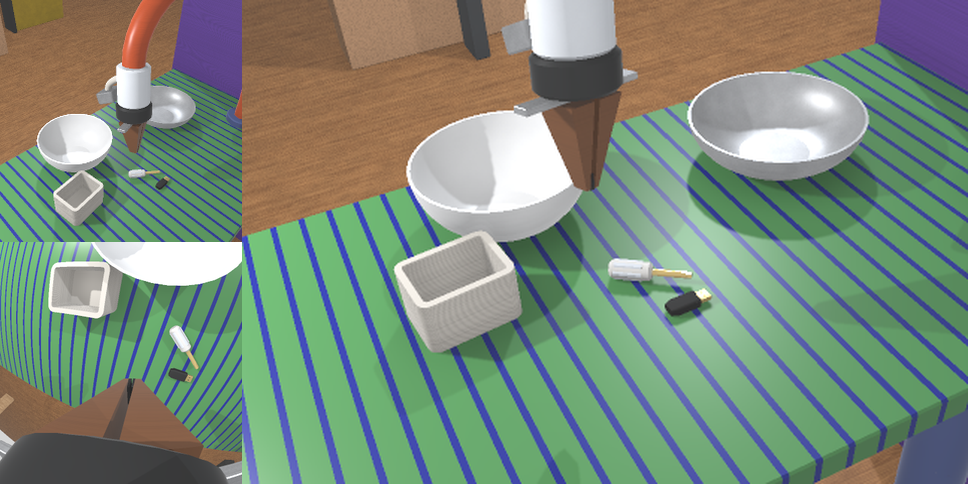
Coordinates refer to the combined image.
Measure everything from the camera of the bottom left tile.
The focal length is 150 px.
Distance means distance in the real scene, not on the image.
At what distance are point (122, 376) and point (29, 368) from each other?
268 millimetres

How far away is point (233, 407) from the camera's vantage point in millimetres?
244

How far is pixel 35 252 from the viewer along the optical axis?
215 millimetres

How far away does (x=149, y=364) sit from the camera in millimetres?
256

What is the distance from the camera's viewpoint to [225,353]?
206mm

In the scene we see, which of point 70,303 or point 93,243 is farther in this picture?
point 70,303

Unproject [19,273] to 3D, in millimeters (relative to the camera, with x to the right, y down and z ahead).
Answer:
(-245, -202, 245)

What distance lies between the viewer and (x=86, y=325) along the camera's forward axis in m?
0.256

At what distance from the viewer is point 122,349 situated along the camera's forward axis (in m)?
0.257

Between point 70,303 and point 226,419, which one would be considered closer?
point 70,303

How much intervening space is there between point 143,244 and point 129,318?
12.1 cm

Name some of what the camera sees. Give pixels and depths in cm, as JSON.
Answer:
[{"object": "screwdriver", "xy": [182, 343], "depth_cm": 20.4}, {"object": "USB stick", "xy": [179, 375], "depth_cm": 23.7}, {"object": "bin", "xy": [84, 288], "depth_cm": 22.4}]

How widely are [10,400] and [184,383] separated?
2521 millimetres

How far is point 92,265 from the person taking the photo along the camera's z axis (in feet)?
0.510

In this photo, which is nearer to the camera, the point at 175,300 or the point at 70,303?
the point at 175,300

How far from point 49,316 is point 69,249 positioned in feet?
0.444

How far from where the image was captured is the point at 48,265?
0.223 m

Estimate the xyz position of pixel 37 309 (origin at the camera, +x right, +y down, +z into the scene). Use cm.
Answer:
(-18.1, -11.2, 27.1)
